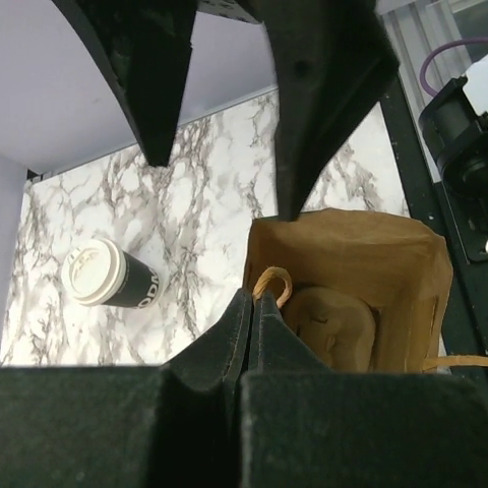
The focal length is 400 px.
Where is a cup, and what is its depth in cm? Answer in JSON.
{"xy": [102, 275], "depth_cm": 49.2}
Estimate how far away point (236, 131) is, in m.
0.640
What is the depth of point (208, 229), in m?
0.599
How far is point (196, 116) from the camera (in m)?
0.687
